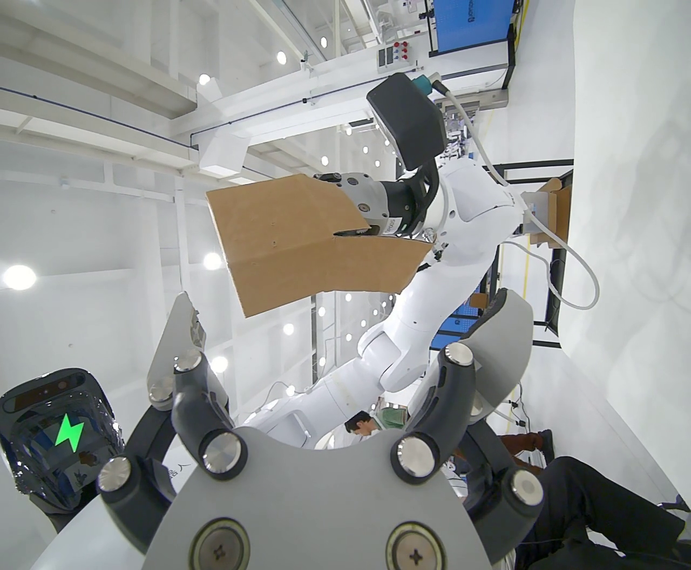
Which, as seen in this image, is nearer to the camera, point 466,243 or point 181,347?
point 181,347

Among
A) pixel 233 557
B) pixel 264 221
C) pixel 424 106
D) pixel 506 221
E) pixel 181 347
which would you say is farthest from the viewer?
pixel 506 221

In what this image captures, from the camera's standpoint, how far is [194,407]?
0.072m

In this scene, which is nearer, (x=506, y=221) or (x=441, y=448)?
(x=441, y=448)

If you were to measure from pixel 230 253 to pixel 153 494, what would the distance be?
134 mm

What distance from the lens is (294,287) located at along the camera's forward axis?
21.0cm

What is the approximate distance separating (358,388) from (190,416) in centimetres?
43.6

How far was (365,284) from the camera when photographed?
8.77 inches

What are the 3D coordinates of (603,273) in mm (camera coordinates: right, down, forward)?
(358, -9, 310)

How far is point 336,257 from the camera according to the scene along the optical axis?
198mm

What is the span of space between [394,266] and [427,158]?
0.082m

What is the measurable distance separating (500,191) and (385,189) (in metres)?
0.141

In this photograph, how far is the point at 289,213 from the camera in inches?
7.67

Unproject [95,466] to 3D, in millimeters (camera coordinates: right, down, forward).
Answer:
(-354, 282, 373)

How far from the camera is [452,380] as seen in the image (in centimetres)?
7.4

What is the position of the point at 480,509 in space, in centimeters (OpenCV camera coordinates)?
(3.8, 5.7, 6.1)

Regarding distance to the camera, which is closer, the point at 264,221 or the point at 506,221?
the point at 264,221

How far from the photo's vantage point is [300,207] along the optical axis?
0.200m

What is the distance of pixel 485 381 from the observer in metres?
0.083

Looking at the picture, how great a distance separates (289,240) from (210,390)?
0.388ft

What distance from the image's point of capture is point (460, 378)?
7.5cm

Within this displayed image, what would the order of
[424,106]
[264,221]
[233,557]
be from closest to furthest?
[233,557] → [424,106] → [264,221]

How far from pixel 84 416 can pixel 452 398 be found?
0.570m
